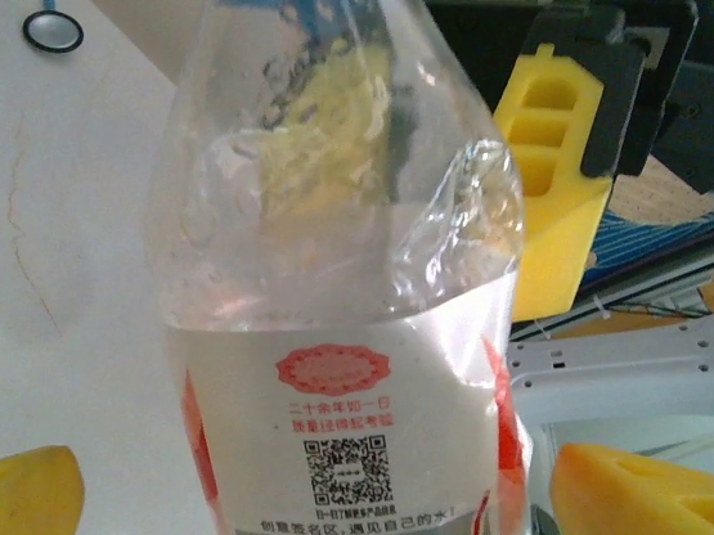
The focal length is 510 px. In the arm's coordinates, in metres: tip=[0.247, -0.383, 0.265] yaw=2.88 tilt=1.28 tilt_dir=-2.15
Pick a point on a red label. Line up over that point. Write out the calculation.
Red label: pixel (327, 368)
Spot straight below the gripper: (315, 471)
Gap right in the picture ≈ -0.025 m (measured parallel to the ground, though from here the point appears right of the landing spot)
Gap up in the picture ≈ 0.001 m
Picture right, in the arm's axes = (cos(yaw), sin(yaw)) = (cos(2.88), sin(2.88)) = (-0.966, 0.259)
Picture up, in the arm's axes = (-sin(yaw), cos(yaw)) = (-0.259, -0.966)
Move = gap right × picture right + gap up × picture up = -0.025 × (-0.966, 0.259) + 0.001 × (-0.259, -0.966) = (0.024, -0.007) m
New position = tip + move = (0.247, -0.383) + (0.024, -0.007) = (0.271, -0.390) m
Distance to move = √(0.024² + (-0.007)²) = 0.025 m
Lined up before moving (within 0.02 m)? 0.025 ≥ 0.02, so no
